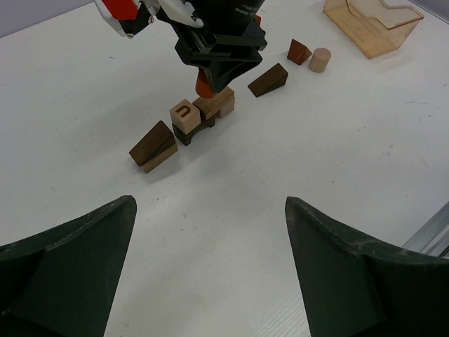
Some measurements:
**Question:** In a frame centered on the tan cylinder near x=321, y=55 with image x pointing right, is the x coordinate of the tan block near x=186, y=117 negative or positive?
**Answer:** Negative.

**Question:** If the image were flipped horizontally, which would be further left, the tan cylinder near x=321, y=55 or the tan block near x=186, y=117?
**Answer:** The tan cylinder.

